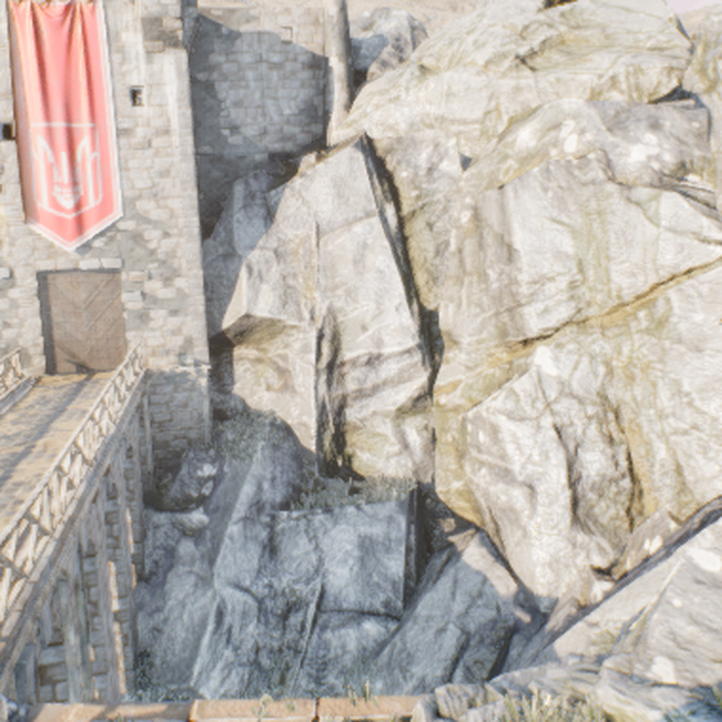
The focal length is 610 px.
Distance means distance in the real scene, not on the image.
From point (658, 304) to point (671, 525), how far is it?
5.33m

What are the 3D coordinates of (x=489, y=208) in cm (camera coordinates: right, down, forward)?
(429, -530, 2056)

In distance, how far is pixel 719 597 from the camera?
843cm

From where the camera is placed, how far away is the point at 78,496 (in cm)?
1250

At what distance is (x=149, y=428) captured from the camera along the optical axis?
911 inches

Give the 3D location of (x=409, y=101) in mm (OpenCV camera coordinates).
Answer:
(1896, -10470, 23453)

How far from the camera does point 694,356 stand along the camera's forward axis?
15.5 meters

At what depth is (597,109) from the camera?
18.7 meters

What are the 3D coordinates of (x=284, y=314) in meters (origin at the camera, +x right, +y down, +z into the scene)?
(-3.01, -1.89, 23.02)

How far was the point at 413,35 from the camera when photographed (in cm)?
2605

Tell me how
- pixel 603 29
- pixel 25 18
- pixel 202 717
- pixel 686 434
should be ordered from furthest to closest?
pixel 603 29 → pixel 25 18 → pixel 686 434 → pixel 202 717

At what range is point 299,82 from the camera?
2459cm

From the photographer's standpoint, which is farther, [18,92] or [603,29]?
[603,29]

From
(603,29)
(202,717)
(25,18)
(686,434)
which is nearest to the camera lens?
(202,717)

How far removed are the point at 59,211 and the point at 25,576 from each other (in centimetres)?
1546

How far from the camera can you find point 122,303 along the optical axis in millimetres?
22467

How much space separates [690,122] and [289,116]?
14920mm

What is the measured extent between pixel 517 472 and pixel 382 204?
432 inches

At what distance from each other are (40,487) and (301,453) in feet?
40.9

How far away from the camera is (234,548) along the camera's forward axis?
67.0 ft

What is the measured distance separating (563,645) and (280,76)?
72.5ft

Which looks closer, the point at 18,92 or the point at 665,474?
the point at 665,474

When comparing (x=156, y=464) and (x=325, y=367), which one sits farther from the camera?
(x=156, y=464)
